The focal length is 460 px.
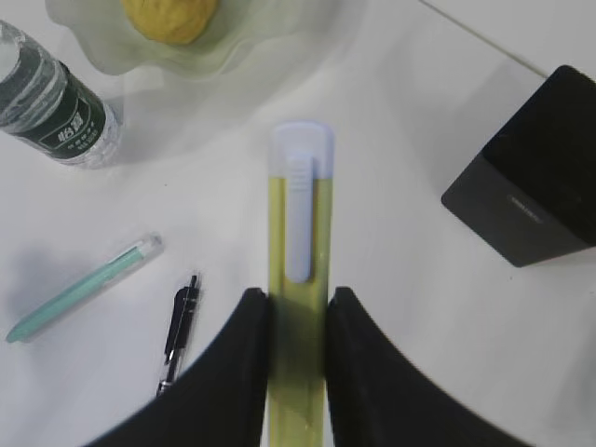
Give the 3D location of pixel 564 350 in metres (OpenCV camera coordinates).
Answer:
(0.179, 0.098, 0.311)

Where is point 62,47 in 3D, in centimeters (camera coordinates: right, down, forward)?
(-21.3, -14.2, 41.6)

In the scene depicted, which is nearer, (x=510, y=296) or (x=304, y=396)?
(x=304, y=396)

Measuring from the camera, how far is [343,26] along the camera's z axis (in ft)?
1.270

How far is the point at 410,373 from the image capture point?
0.258 feet

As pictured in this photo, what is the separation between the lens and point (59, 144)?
0.327 meters

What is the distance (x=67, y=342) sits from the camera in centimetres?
34.8

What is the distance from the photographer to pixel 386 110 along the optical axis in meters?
0.363

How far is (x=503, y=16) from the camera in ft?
1.223

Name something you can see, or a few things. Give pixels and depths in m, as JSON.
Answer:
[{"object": "yellow-green knife", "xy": [298, 224], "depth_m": 0.104}]

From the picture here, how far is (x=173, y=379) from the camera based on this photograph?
0.327 m

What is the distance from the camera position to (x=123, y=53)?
0.374 meters

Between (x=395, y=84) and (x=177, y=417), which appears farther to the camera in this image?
(x=395, y=84)

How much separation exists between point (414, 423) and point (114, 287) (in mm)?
332

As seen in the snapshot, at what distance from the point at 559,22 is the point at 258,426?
395mm

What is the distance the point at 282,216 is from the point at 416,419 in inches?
2.10

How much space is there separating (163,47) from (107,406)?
0.288 metres

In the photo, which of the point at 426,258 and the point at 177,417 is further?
the point at 426,258
